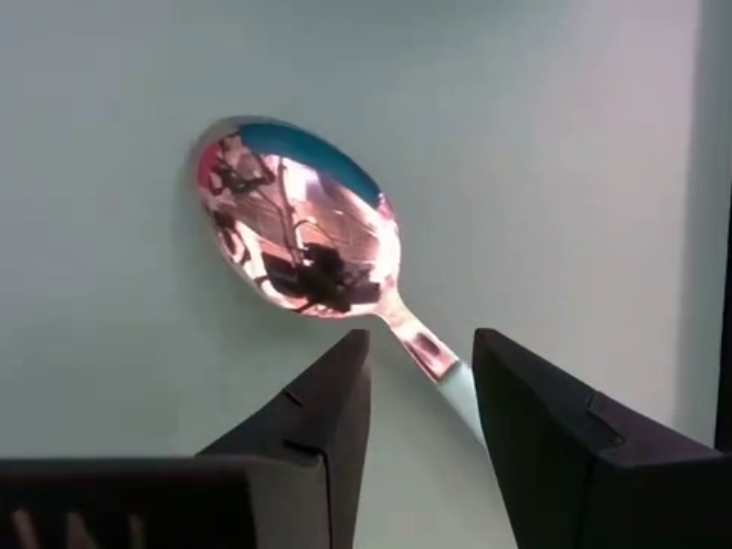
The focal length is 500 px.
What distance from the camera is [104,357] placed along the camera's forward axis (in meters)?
0.119

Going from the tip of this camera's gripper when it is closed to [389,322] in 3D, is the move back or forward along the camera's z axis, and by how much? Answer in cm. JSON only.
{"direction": "forward", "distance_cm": 2.3}

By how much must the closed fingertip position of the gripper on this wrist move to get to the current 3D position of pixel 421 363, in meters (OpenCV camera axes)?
(0.000, 0.006, 0.026)

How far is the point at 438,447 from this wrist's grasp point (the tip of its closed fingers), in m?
0.047

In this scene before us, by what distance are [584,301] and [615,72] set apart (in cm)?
7.8

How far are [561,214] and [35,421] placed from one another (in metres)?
0.153

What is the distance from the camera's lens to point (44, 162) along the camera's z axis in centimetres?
11.6

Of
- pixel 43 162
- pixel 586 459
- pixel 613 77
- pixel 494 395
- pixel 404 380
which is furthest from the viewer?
pixel 613 77

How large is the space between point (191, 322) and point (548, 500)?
90 mm

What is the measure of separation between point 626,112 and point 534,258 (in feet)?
0.204

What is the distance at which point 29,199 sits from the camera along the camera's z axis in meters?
0.115

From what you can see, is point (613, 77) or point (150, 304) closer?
point (150, 304)

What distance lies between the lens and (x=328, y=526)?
0.060 metres

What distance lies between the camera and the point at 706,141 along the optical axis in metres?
0.174

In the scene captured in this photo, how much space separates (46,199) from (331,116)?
0.233ft

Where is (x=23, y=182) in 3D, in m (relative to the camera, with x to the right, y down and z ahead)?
(-0.077, -0.021, 0.115)

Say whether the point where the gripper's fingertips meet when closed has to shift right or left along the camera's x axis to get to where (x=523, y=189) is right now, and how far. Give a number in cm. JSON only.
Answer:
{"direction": "right", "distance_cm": 3.4}

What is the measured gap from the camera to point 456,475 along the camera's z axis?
0.145 m

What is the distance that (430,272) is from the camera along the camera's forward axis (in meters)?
0.143

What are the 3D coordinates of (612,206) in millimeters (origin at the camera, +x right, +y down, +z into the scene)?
(82, -23, 162)

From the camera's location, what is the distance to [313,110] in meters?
0.134

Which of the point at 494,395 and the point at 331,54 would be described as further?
the point at 331,54

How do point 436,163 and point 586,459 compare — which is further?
point 436,163

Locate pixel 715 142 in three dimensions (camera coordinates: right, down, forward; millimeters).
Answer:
(128, -48, 175)

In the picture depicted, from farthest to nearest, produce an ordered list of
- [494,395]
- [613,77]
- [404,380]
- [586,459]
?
[613,77]
[404,380]
[494,395]
[586,459]

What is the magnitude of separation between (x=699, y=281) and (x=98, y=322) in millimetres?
190

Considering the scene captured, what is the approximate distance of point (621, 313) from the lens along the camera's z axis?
16.3 centimetres
